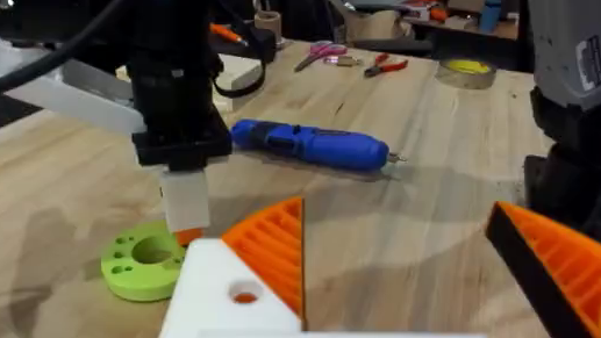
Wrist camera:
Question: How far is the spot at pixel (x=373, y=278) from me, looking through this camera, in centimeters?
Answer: approximately 38.1 centimeters

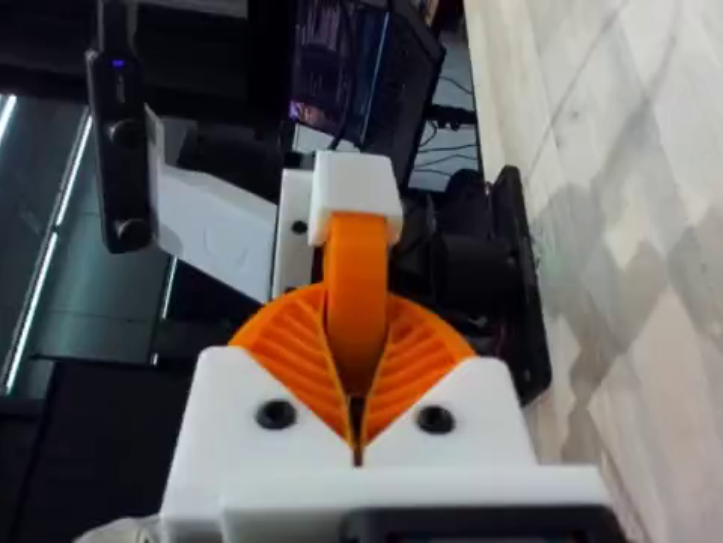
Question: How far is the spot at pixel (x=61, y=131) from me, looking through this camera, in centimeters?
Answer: approximately 279.1 centimeters

